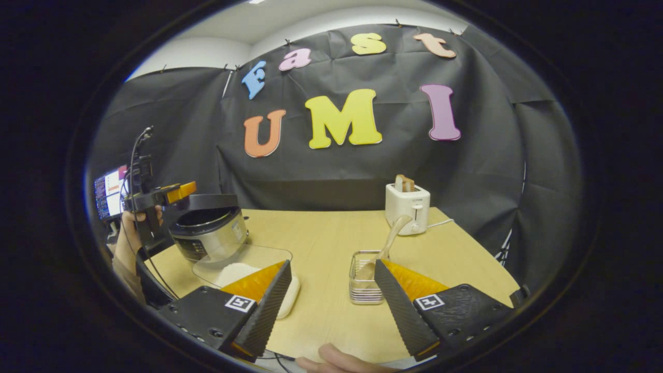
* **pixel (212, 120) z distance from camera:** 0.90 meters
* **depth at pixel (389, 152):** 0.70 meters
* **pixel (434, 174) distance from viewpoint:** 0.67 meters
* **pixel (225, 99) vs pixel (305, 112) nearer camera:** pixel (305, 112)
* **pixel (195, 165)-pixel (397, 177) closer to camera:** pixel (397, 177)
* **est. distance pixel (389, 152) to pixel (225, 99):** 1.30 meters
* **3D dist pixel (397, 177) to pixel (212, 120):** 1.30 meters
